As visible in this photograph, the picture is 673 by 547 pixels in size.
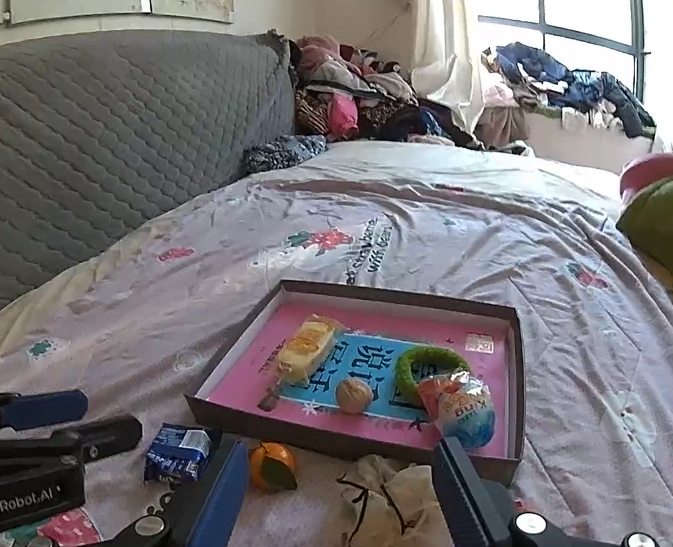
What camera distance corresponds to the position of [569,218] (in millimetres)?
729

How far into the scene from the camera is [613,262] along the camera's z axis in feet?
1.83

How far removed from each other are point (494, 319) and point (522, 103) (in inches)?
96.99

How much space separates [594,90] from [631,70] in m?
0.80

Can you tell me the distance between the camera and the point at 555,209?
0.81 m

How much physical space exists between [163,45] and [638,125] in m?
2.77

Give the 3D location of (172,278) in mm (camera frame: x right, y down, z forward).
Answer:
(-264, 1, 605)

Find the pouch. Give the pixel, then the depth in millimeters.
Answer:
(392, 513), 204 millimeters

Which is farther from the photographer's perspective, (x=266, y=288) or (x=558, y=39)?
(x=558, y=39)

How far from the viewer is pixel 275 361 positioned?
415 millimetres

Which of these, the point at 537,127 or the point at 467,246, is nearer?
the point at 467,246

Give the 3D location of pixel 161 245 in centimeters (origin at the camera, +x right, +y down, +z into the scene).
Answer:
(-34.1, -6.5, 73.1)

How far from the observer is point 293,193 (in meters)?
0.95

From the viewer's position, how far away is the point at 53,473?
9.7cm

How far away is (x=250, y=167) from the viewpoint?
1.35 m

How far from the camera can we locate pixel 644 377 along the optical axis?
33.6 centimetres

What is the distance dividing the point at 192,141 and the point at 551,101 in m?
2.36

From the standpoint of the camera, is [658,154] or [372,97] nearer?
[658,154]
